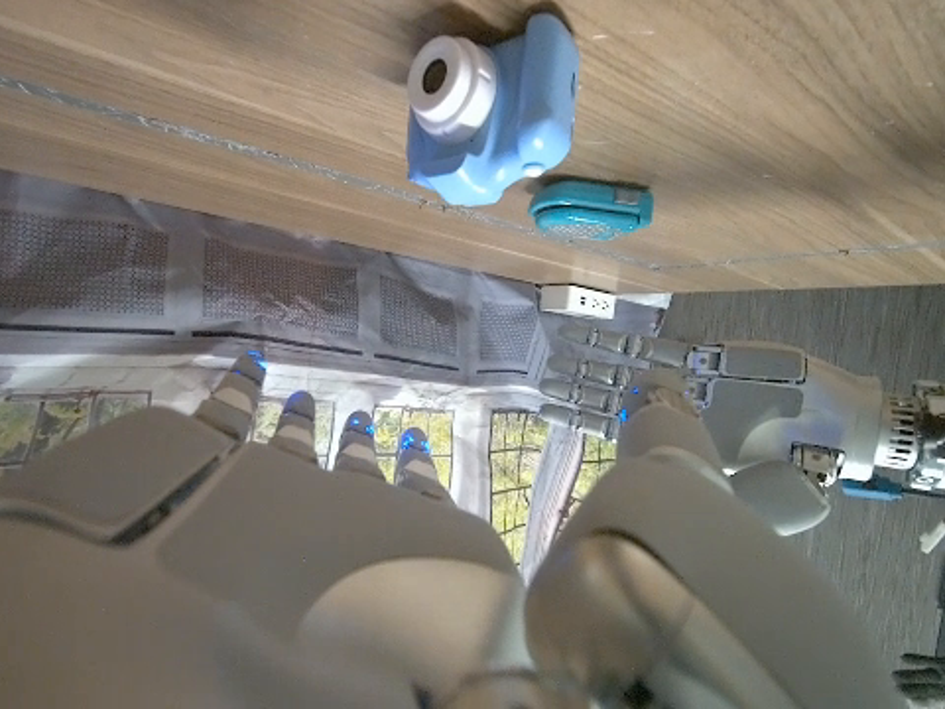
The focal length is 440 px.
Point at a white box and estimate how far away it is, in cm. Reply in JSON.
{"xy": [587, 302], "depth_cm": 84.9}
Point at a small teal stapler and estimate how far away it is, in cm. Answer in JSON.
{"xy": [593, 203], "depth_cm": 32.4}
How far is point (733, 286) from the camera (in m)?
0.666
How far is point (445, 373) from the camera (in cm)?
74.0
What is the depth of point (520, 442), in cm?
88.1
